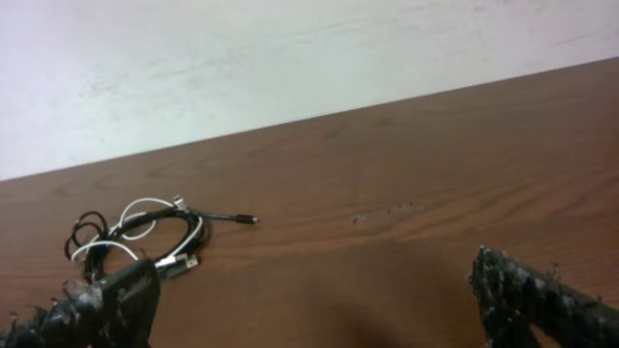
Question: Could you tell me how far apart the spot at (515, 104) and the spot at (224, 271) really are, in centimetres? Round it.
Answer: Approx. 48 cm.

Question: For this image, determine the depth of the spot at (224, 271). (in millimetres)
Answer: Approx. 324 mm.

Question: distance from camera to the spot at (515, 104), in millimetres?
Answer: Approx. 481 mm.

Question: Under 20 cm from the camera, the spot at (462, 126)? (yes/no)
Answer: No.

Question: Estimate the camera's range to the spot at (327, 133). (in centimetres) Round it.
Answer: Approx. 54 cm.

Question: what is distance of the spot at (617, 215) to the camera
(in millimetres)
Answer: Approx. 279 mm.

